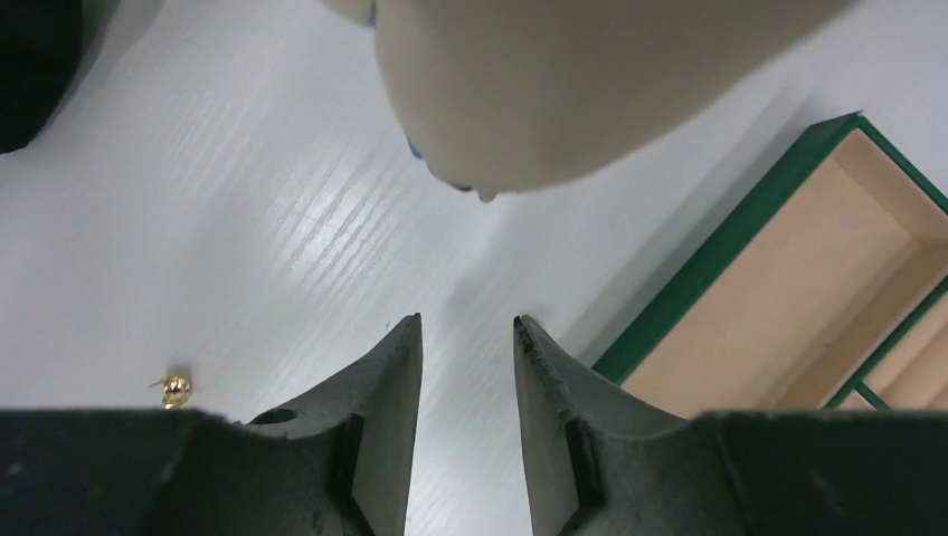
Looking down from my wrist, is the tiny gold earring off to my left? Answer yes or no.
Yes.
